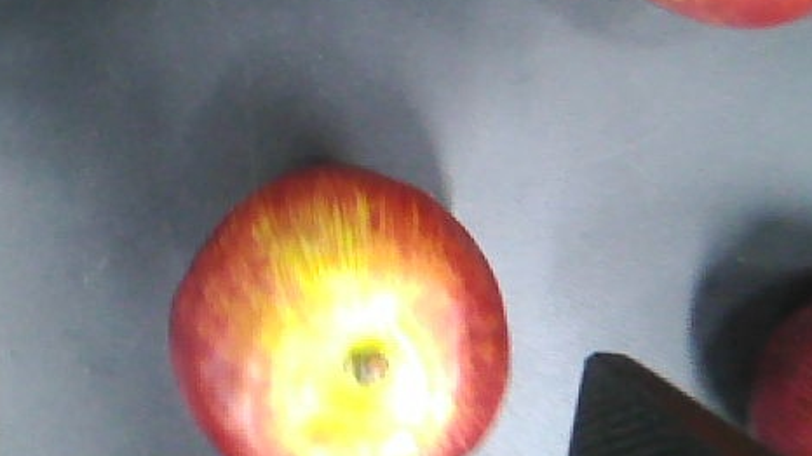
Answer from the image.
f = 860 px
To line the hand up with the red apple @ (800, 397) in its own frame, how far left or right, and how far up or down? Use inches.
Right 4.8in / down 2.0in
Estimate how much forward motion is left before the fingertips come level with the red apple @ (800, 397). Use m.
0.077m
